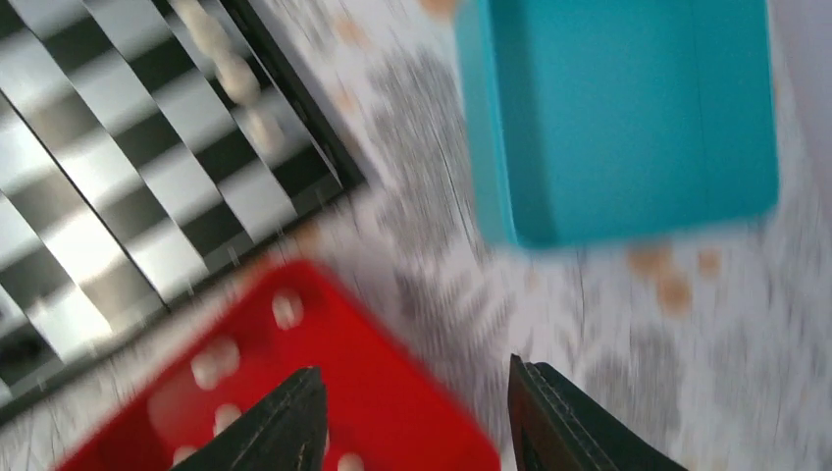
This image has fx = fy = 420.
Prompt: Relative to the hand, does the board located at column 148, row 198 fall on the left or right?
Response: Left.

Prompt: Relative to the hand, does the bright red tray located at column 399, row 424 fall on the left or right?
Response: Left.

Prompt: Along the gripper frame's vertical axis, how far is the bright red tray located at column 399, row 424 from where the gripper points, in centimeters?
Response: Down 16.6 centimeters.

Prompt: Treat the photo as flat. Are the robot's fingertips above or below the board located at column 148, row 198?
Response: Below.

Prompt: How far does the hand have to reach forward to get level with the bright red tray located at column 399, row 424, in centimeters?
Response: Around 13.3 centimeters.

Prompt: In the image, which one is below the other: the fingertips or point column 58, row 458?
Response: Point column 58, row 458.

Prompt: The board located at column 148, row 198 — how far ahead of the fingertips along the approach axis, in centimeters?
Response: Around 15.6 centimeters.

